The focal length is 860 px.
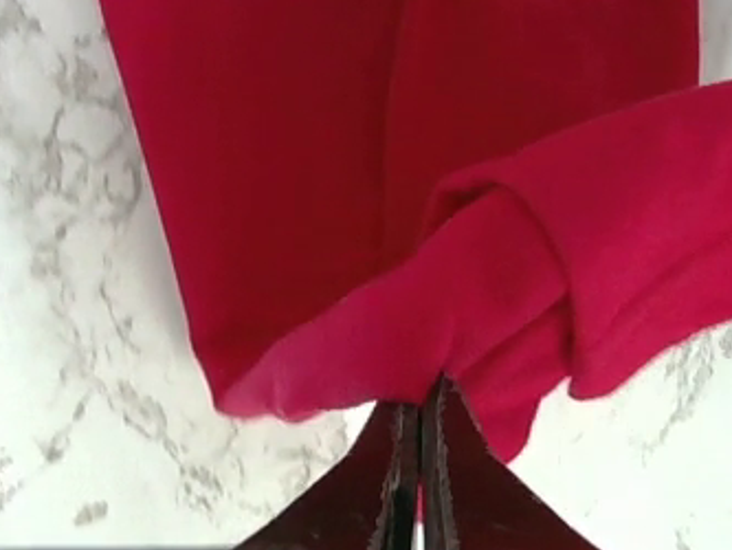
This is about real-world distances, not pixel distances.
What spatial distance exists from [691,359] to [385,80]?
0.171 m

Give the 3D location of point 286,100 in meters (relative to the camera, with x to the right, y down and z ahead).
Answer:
(-0.022, -0.050, 0.253)

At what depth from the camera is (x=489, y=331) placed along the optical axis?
146 millimetres

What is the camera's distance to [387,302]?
146 millimetres

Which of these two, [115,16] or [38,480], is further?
[38,480]

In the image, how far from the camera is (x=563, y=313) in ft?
0.508

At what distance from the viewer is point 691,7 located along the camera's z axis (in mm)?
272

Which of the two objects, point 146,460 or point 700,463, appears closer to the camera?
point 146,460

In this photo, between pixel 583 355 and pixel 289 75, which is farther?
pixel 289 75

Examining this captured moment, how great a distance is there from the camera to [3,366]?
0.840 ft

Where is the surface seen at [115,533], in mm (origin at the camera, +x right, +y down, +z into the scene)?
(-81, 84, 284)

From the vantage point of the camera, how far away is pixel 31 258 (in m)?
0.250

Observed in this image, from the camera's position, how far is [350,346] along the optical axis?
5.90 inches

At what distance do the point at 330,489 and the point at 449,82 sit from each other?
0.616 feet

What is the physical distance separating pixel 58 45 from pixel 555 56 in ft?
0.470

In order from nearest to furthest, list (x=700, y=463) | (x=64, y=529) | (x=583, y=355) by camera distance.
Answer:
(x=583, y=355)
(x=64, y=529)
(x=700, y=463)

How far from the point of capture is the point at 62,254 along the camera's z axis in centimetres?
25.1

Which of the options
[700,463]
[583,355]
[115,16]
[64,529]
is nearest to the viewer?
[583,355]

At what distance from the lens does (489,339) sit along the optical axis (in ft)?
0.480

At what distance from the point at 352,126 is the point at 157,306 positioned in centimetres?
8.0

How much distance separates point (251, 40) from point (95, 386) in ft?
0.370

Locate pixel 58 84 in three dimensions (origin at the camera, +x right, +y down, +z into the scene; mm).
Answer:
(-82, -51, 237)

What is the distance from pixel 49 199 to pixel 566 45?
0.159 metres
